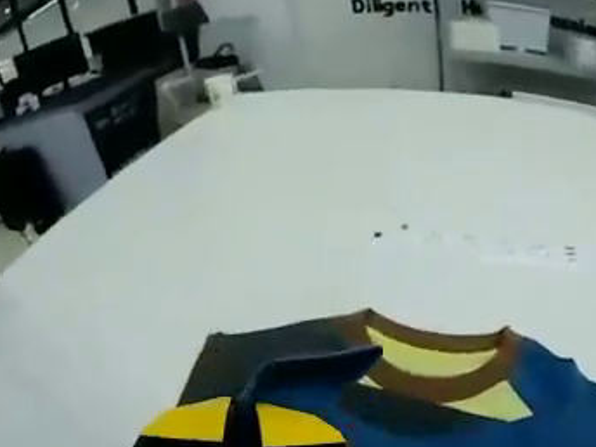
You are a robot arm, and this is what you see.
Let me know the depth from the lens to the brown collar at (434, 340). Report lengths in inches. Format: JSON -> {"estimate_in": 10.4}
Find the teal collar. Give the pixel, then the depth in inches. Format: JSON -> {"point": null, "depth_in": null}
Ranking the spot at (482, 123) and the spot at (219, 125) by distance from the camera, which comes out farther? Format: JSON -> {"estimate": "spot at (219, 125)"}
